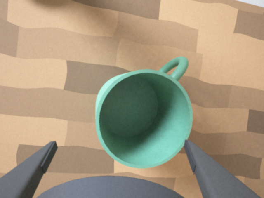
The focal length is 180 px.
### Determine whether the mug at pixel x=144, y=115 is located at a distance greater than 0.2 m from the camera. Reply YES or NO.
YES.

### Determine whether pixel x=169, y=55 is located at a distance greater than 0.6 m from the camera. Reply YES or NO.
NO.

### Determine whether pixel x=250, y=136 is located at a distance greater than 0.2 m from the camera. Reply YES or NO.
YES.

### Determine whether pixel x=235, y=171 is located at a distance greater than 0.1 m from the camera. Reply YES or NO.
YES.

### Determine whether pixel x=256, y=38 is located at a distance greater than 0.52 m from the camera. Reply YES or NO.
NO.

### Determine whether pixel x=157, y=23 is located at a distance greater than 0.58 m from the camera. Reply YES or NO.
NO.

